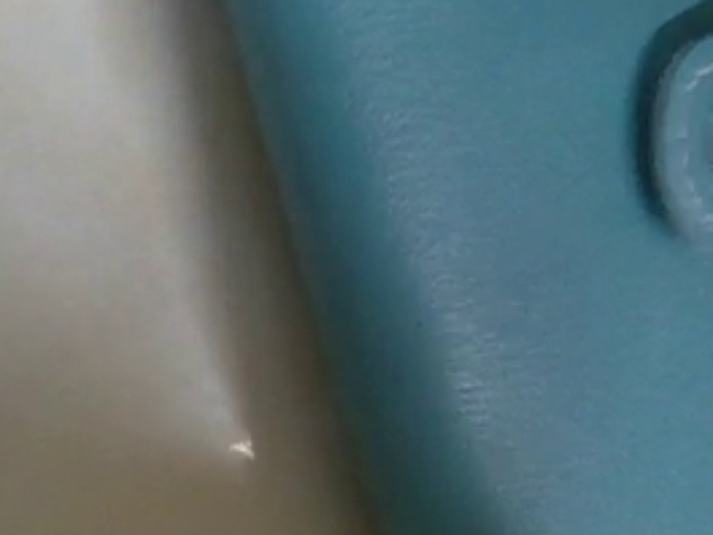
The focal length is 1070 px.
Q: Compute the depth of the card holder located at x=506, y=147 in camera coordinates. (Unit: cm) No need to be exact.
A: 9 cm.
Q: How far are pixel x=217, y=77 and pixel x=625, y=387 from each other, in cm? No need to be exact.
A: 5 cm.
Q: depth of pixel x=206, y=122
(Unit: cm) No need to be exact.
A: 9 cm.
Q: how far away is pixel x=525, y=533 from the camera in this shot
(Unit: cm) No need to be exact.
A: 10 cm.
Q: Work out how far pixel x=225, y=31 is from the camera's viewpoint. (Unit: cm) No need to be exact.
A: 9 cm.
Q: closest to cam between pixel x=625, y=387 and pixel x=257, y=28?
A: Pixel x=257, y=28.
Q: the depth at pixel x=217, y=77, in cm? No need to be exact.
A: 9 cm.
